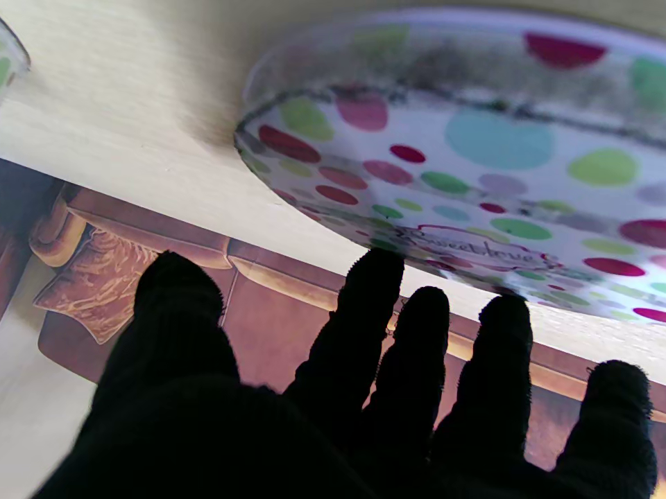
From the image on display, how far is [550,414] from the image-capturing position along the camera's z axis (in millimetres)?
534

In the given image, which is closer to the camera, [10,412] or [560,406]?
[560,406]

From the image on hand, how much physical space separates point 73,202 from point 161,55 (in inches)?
34.99

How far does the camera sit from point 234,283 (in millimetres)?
728

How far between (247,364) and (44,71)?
632 mm

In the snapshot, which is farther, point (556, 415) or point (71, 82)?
point (556, 415)

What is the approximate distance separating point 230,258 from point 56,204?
400 millimetres

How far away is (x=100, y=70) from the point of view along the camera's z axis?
0.349 feet

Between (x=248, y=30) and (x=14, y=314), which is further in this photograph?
(x=14, y=314)

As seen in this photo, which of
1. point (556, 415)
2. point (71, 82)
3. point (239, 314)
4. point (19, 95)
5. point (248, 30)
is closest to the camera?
point (248, 30)

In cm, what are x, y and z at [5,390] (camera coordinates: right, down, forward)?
(-65.2, 28.1, 76.1)

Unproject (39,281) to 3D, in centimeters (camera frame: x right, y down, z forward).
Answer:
(-59.8, 6.4, 78.3)

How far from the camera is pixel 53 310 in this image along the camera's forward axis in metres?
0.785

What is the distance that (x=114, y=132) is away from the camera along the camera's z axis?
168 mm

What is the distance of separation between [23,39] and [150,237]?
74.2cm

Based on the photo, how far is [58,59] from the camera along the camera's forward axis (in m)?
0.110

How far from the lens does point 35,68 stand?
0.123 meters

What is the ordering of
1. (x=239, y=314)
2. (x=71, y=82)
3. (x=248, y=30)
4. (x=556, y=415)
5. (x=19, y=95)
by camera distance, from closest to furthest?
(x=248, y=30)
(x=71, y=82)
(x=19, y=95)
(x=556, y=415)
(x=239, y=314)

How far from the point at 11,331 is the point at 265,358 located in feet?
1.758

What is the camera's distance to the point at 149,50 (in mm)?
86

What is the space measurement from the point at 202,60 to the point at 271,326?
0.637m

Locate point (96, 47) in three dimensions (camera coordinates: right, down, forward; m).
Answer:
(-0.058, -0.050, 0.094)

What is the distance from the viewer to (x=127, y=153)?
0.665 ft
